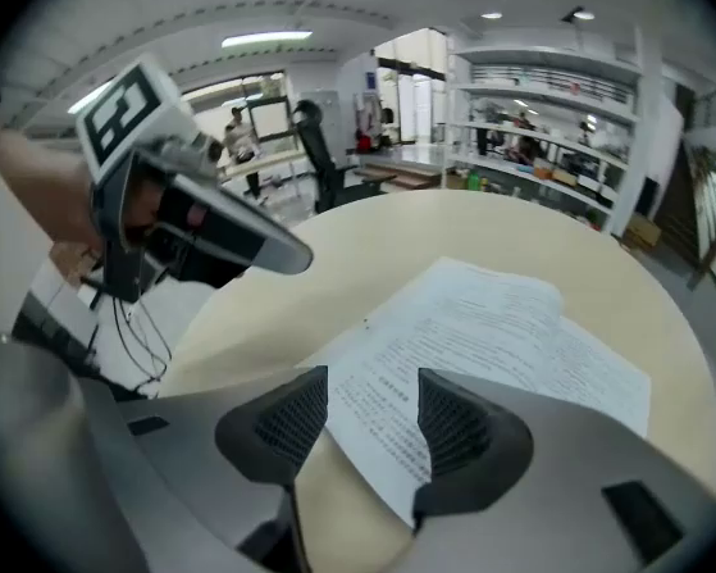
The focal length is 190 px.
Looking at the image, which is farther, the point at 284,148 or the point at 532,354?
the point at 284,148

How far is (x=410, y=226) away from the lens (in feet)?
1.20

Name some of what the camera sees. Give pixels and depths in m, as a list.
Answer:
- book (502,328): 0.179 m

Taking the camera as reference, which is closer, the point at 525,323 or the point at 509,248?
the point at 525,323

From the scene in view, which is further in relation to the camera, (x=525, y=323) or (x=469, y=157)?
(x=469, y=157)

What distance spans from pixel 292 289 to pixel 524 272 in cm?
34.9

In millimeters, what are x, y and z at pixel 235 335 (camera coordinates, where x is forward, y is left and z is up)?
(218, 152, -61)

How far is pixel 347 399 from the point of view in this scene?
15.5cm

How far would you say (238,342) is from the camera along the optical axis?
0.684 feet

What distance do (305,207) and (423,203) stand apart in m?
2.66

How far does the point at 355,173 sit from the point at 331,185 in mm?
3282

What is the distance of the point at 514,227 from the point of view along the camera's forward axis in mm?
334

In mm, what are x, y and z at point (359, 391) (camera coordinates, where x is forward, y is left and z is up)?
(159, 0, -92)

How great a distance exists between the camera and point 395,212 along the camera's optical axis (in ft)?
1.39

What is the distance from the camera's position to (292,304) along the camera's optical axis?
24.6 centimetres

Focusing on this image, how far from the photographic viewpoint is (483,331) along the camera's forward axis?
0.18 m

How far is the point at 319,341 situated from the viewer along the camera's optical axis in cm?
20.2

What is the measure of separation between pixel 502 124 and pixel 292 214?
9.177ft
